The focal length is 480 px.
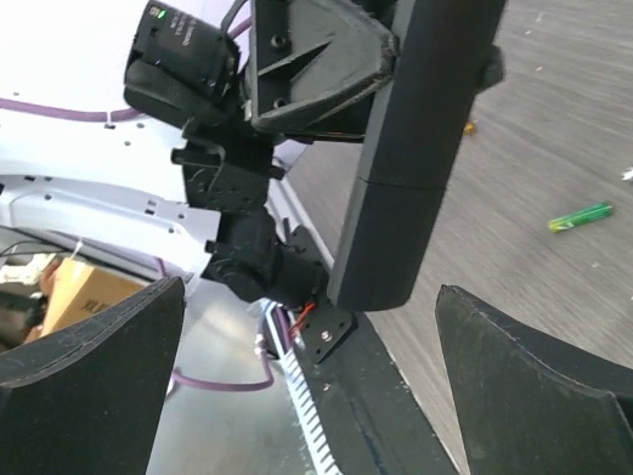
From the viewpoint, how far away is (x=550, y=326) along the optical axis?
0.337 metres

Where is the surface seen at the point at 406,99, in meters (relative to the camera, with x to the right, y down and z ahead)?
(0.030, -0.046, 0.159)

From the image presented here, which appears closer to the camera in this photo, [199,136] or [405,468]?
[199,136]

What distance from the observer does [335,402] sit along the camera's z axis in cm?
46.6

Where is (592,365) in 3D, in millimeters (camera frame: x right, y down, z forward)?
(48, 22, 82)

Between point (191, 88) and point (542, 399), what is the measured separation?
26.0 cm

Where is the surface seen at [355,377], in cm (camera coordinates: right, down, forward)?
(3.8, 13.5, 46.1)

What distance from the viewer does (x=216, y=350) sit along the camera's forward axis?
69.2cm

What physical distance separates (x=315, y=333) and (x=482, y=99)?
11.88 inches

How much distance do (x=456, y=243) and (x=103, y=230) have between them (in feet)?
1.055

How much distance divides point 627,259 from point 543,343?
274 mm

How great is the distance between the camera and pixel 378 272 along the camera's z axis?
7.38 inches

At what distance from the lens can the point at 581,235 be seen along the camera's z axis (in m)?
0.346

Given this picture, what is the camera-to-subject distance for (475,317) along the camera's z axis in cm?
11.3

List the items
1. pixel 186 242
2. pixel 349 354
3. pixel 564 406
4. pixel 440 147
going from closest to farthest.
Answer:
pixel 564 406, pixel 440 147, pixel 186 242, pixel 349 354

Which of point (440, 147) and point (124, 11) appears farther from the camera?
point (124, 11)

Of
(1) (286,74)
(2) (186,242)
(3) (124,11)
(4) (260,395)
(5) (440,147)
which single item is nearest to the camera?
(5) (440,147)

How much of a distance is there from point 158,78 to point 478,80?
0.620 feet

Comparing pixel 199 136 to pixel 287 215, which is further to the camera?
pixel 287 215

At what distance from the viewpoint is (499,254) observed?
393 mm

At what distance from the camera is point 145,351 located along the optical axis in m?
0.117

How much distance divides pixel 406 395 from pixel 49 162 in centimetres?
34.1

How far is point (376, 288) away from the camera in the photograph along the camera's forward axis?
0.190 metres
